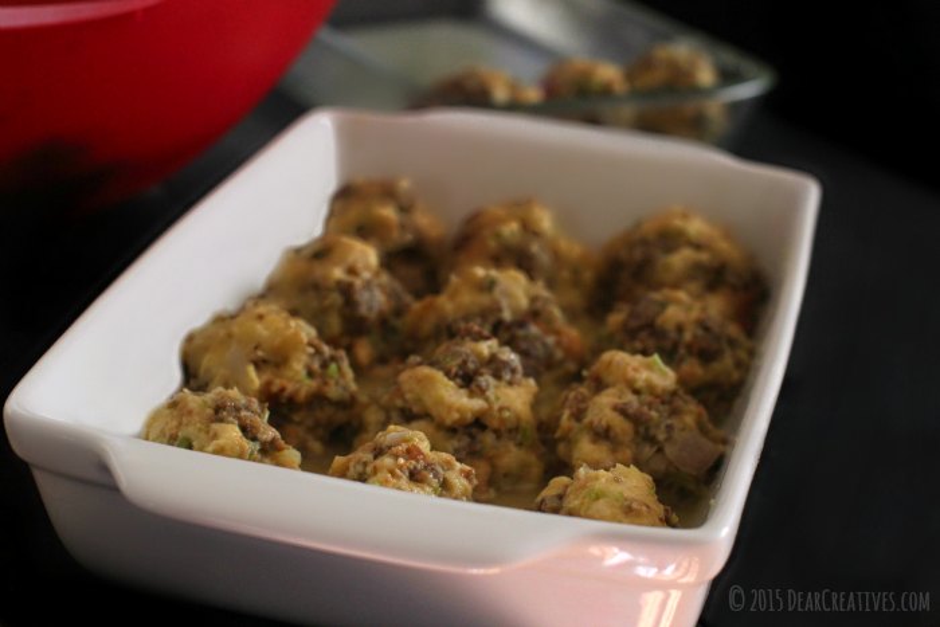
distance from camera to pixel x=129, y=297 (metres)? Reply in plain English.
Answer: 0.608 m from the camera.
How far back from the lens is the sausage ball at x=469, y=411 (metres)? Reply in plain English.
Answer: 0.597 m, roughly.
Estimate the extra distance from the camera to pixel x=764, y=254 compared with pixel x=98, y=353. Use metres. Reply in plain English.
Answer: It's 0.146 m deeper.
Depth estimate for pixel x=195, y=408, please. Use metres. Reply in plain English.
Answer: Maybe 0.574 m.
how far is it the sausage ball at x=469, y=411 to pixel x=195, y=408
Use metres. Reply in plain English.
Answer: It comes to 0.084 m.
